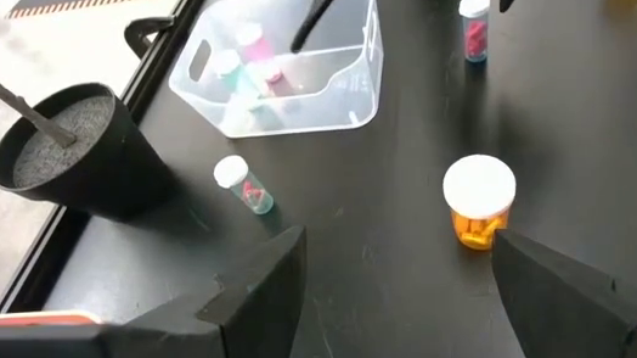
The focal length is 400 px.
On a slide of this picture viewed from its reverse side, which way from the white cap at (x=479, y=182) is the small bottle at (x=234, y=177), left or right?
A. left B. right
B

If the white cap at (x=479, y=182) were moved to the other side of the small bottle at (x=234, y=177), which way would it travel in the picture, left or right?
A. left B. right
A

